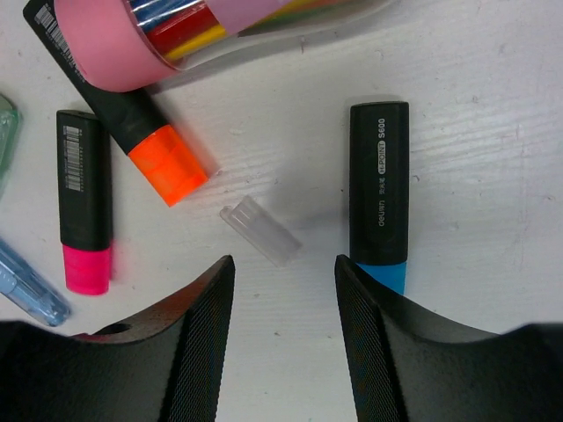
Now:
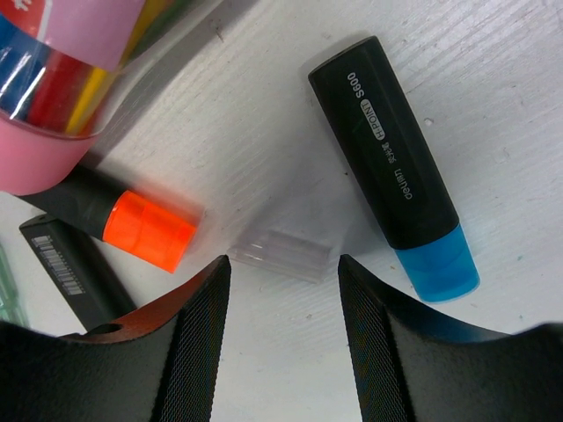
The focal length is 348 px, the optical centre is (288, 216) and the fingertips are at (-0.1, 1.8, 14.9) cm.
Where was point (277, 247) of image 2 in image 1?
[262, 224]
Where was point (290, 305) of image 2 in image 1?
[246, 279]
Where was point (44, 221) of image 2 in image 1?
[83, 117]
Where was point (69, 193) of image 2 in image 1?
[125, 104]
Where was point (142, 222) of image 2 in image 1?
[169, 156]
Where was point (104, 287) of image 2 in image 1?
[100, 195]
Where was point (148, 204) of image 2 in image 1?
[180, 143]
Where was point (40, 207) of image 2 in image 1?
[90, 103]
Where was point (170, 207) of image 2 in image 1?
[194, 154]
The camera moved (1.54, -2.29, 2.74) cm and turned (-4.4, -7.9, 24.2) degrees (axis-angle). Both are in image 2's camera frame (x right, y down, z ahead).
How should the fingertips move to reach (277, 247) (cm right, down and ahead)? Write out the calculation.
Match in image 1: (262, 224)
Lens distortion: small
Corrected for the turn = (262, 224) rotated by (4.4, 7.9, -24.2) degrees = (309, 198)
Disparity in y = 198 - 247 = -49 px
Pixels from centre = 198 - 216 = -18 px
Depth = (focal length · move down - pixels from centre · move ahead) / disparity = (348 · (-2.29) - (-18) · 2.74) / (-49) = (-796.92 - (-49.32)) / (-49) = -747.6 / (-49) = 15.3 cm
Right of the camera = (x - centre x) · depth / focal length = (277 - 288) · 15.3 / 348 = -0.5 cm
Down from the camera = (y - centre y) · depth / focal length = (247 - 216) · 15.3 / 348 = 1.4 cm
From the fingertips = (right, down, depth) - fingertips = (-0.5, 1.4, 15.3) - (-0.1, 1.8, 14.9) = (-0.4, -0.4, 0.4) cm
Between the fingers? maybe
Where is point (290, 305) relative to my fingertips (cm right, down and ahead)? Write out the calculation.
Match in image 1: (246, 279)
Lens distortion: small
Corrected for the turn = (246, 279) rotated by (4.4, 7.9, -24.2) degrees = (317, 254)
Disparity in y = 254 - 305 = -51 px
Pixels from centre = 254 - 216 = 38 px
Depth = (focal length · move down - pixels from centre · move ahead) / disparity = (348 · (-2.29) - 38 · 2.74) / (-51) = (-796.92 - 104.12) / (-51) = -901.04 / (-51) = 17.7 cm
Right of the camera = (x - centre x) · depth / focal length = (290 - 288) · 17.7 / 348 = 0.1 cm
Down from the camera = (y - centre y) · depth / focal length = (305 - 216) · 17.7 / 348 = 4.5 cm
From the fingertips = (right, down, depth) - fingertips = (0.1, 4.5, 17.7) - (-0.1, 1.8, 14.9) = (0.2, 2.7, 2.8) cm
Between the fingers? no
